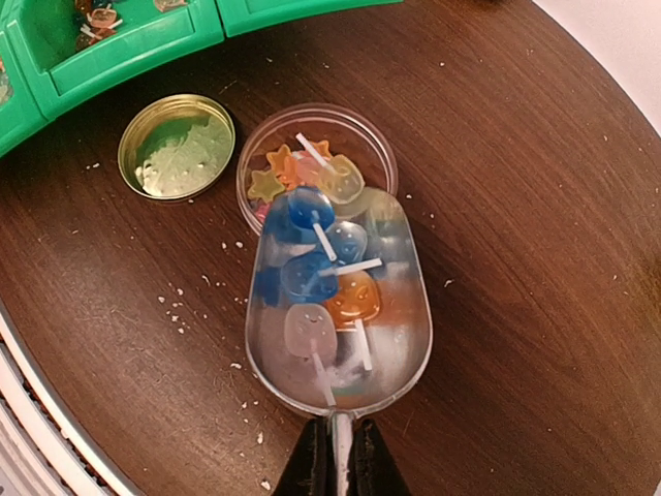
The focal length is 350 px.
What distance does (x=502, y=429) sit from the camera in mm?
212

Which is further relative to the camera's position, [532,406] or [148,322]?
[532,406]

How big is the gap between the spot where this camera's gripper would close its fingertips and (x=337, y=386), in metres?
0.014

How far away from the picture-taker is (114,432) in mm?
170

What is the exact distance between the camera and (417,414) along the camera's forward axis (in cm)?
20.6

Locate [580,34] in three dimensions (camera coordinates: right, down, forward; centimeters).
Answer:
(36.8, -31.7, 36.9)

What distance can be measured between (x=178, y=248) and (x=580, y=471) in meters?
0.373

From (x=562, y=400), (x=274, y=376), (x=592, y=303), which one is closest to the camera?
(x=274, y=376)

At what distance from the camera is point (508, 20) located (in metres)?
0.343

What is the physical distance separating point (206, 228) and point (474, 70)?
0.286 metres

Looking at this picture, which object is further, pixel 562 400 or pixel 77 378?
pixel 562 400

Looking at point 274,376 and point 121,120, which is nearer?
point 274,376

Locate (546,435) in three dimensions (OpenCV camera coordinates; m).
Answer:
(0.168, 0.151, 0.215)

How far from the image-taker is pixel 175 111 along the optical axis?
0.229 m

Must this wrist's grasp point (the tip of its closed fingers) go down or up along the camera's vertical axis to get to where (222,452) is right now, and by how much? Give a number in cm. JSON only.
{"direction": "down", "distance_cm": 7.1}

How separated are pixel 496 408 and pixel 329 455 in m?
0.196

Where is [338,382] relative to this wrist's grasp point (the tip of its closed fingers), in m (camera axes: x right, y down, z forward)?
(-0.001, -0.014, 0.006)

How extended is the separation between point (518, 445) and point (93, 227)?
34.6cm

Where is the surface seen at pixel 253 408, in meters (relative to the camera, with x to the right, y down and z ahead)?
(-0.050, 0.098, 0.192)

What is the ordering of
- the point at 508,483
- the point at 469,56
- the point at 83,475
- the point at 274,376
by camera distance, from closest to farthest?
the point at 274,376
the point at 83,475
the point at 508,483
the point at 469,56

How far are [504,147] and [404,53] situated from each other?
125mm

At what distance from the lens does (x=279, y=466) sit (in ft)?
0.604

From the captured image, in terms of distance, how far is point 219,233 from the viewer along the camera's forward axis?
21.6cm

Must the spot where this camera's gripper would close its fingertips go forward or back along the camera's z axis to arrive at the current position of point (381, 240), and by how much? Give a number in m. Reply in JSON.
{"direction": "forward", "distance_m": 0.043}

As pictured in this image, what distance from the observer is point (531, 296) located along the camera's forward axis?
9.55 inches

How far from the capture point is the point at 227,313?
20.4 centimetres

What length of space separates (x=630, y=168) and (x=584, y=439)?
0.314 meters
